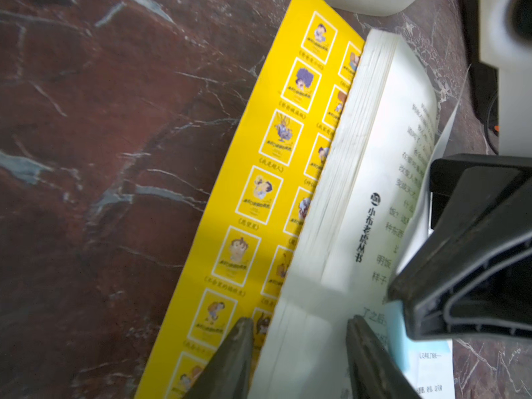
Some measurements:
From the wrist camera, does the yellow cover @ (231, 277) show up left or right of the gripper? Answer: left
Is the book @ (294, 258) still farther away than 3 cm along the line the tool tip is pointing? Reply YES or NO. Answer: NO
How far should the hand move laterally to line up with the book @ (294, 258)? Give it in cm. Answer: 0.2 to the left
